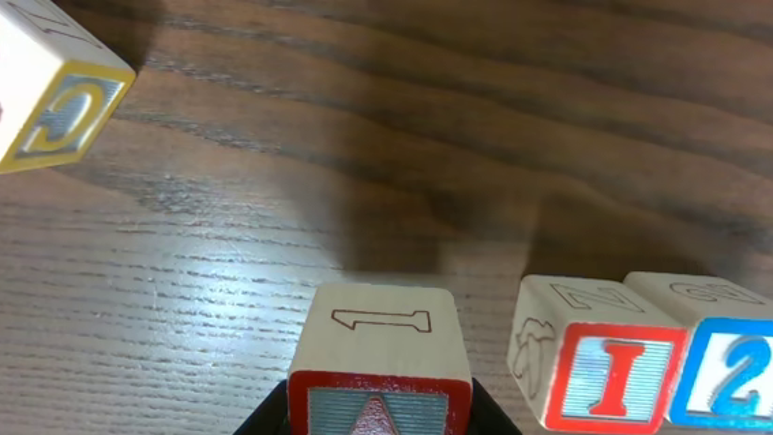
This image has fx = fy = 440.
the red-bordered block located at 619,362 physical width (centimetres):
3
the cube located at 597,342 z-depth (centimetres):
10
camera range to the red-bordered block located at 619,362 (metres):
0.10
